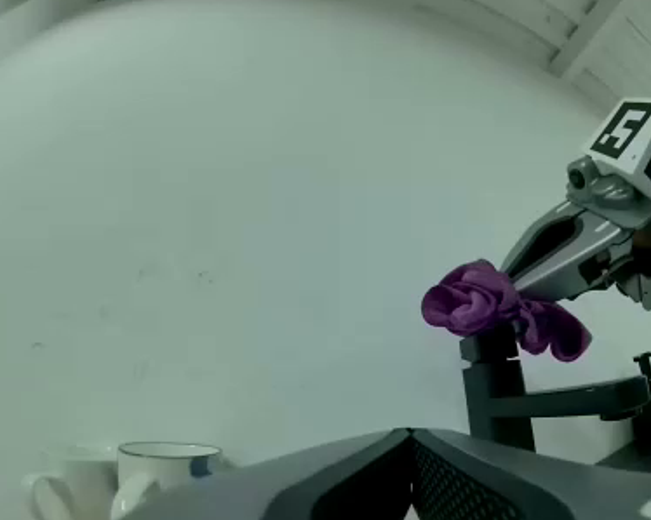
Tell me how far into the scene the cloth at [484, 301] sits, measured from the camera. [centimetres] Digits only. 15.0
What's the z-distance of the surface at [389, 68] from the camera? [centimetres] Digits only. 60.3
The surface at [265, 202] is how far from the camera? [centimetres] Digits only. 33.5
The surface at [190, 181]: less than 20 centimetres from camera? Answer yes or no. no
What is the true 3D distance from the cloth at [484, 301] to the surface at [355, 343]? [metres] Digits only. 0.139
